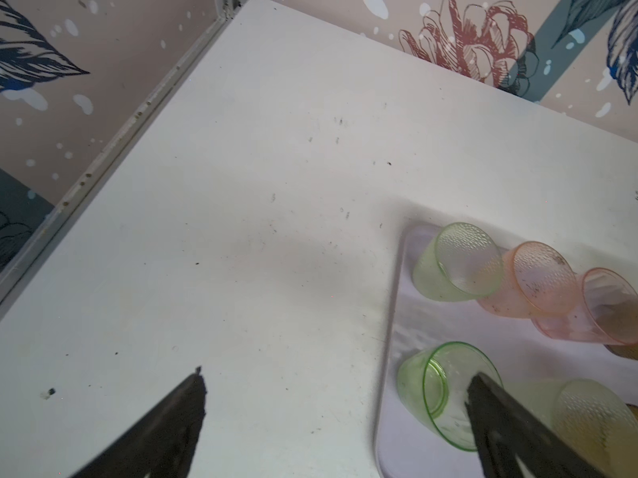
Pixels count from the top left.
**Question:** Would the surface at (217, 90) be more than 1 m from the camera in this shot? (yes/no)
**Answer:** no

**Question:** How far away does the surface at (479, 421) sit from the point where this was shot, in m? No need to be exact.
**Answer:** 0.09 m

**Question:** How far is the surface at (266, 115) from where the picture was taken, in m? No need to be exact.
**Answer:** 0.40 m

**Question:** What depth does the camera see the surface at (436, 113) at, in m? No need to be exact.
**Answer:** 0.45 m

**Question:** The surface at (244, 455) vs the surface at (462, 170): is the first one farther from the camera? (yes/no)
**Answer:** no

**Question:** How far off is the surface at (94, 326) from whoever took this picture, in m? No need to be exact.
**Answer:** 0.28 m

